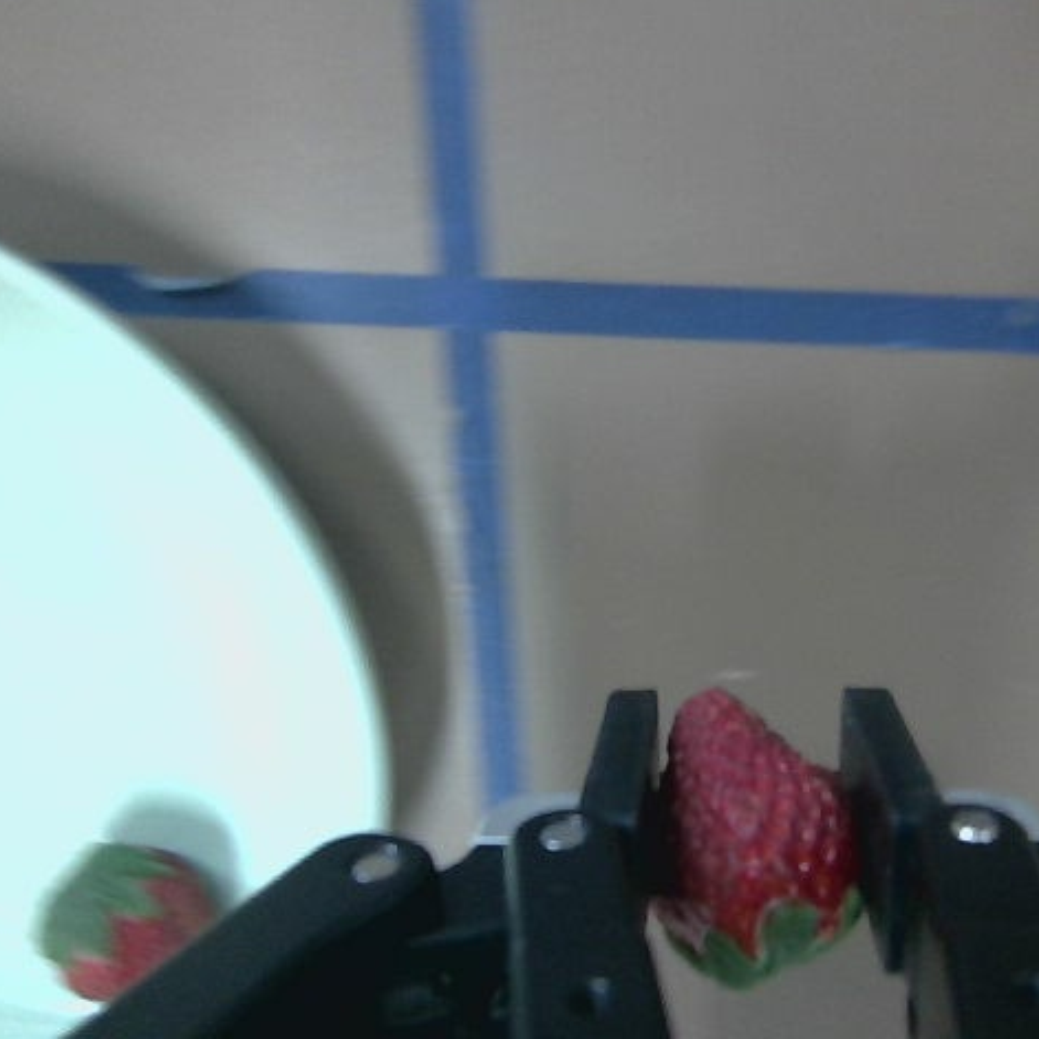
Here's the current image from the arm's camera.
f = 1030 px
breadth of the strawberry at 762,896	23 mm
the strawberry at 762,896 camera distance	120 mm
